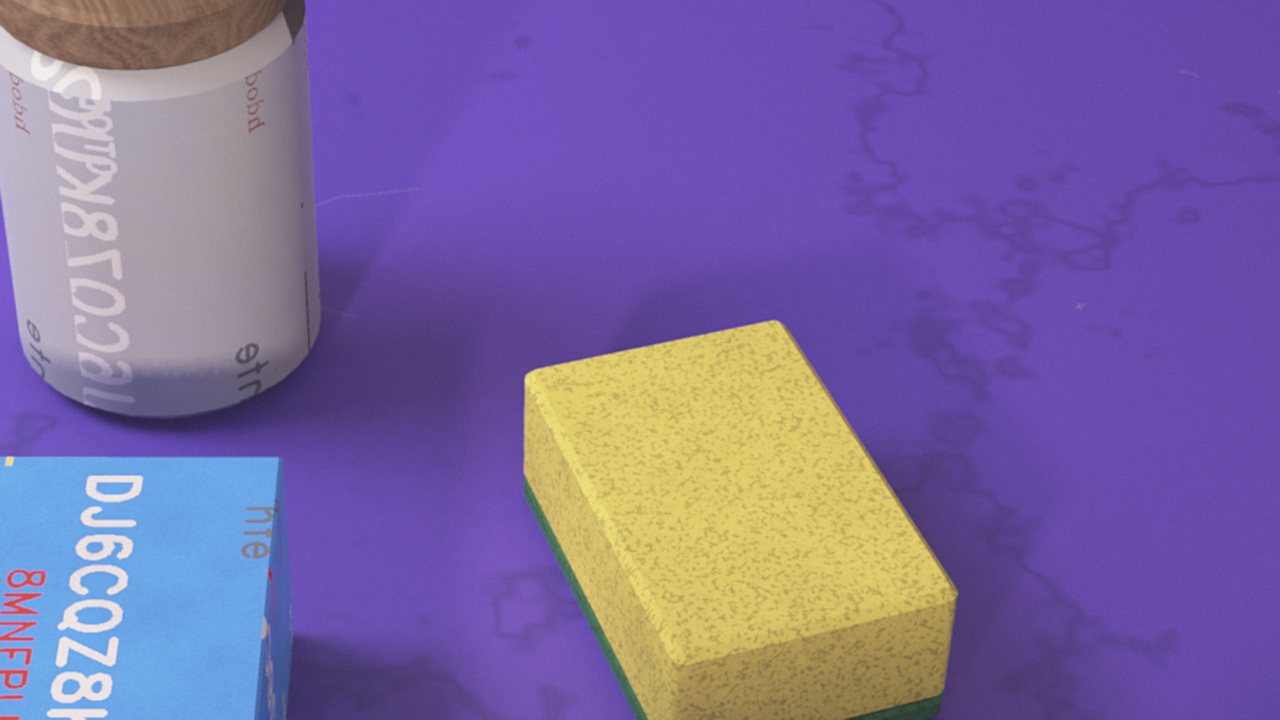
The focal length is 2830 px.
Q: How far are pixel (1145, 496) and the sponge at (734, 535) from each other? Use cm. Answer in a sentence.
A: Going straight from pixel (1145, 496) to the sponge at (734, 535) covers 12.8 centimeters.
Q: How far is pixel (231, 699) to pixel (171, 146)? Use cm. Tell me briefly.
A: Straight-line distance, pixel (231, 699) to pixel (171, 146): 15.1 centimeters.
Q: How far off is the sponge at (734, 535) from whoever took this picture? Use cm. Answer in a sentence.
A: The distance between the lens and the sponge at (734, 535) is 62.8 centimeters.
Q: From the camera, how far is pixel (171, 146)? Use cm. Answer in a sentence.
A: The distance between the lens and pixel (171, 146) is 65.5 centimeters.
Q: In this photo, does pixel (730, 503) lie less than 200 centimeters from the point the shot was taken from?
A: Yes
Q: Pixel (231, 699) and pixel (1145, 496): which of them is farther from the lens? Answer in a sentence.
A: Out of pixel (231, 699) and pixel (1145, 496), the one further from the camera is pixel (1145, 496).
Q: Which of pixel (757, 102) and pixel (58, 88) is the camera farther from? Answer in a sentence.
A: Of the two, pixel (757, 102) and pixel (58, 88), the farther is pixel (757, 102).
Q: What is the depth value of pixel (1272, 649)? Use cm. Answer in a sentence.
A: The depth of pixel (1272, 649) is 66.2 centimeters.
